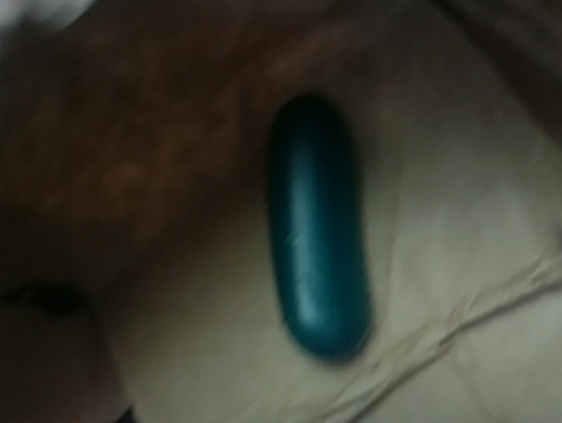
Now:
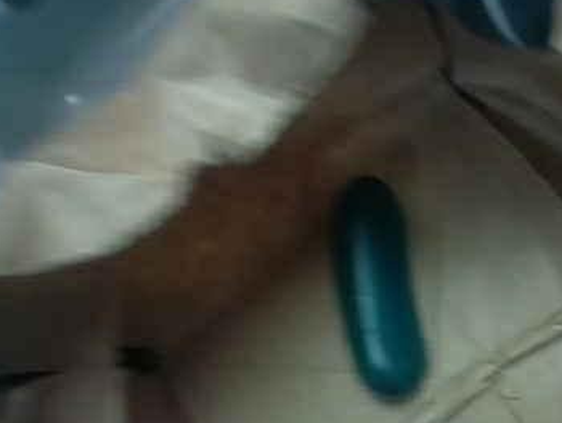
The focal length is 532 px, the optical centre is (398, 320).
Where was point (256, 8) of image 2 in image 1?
out of view
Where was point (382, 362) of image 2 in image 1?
[313, 317]
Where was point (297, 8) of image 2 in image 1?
out of view
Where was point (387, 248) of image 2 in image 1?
[329, 182]
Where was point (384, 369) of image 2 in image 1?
[315, 325]
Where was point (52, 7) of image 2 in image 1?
out of view
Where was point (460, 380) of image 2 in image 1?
[409, 343]
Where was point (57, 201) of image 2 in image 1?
out of view
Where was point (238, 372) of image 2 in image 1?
[164, 320]
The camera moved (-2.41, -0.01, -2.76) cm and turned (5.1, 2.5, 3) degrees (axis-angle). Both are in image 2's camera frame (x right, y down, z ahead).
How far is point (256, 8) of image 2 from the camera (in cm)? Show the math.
Same point in image 1: out of view, so can't triangulate
Depth ≈ 8.3 cm
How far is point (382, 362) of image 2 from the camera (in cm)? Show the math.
Same point in image 1: (313, 317)
Lens distortion: small
With the camera's turn undone = (313, 317) rotated by (-5.1, -2.5, -3) degrees = (290, 370)
Shift in x = 290 − 382 = -92 px
Pixels from centre = 290 − 398 = -108 px
Depth = (focal length × move right − pixels from centre × move ahead) / shift = (532 × (-2.41) − (-108) × (-2.76)) / (-92) = (-1282.12 − 298.08) / (-92) = -1580.2 / (-92) = 17.2 cm
